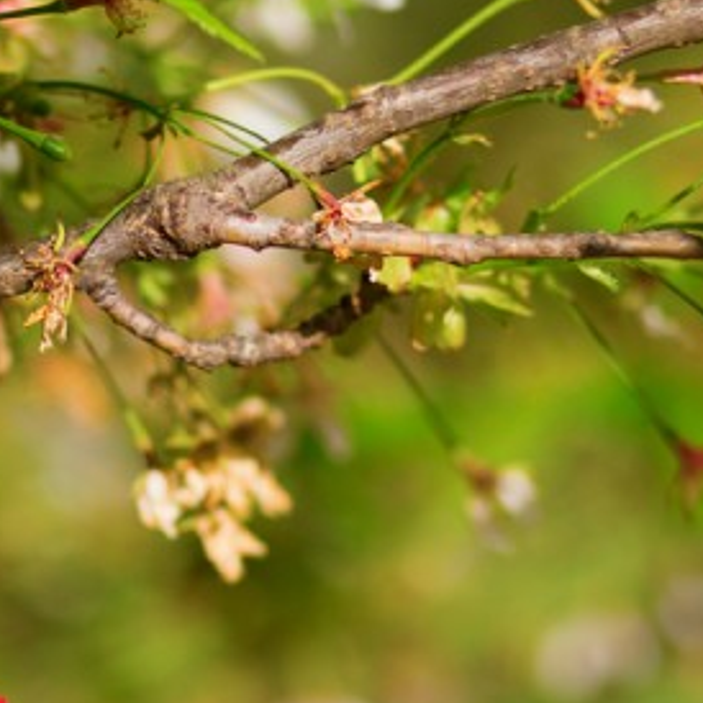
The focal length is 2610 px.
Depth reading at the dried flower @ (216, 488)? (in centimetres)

49.1

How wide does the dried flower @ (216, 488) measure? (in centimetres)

2.6

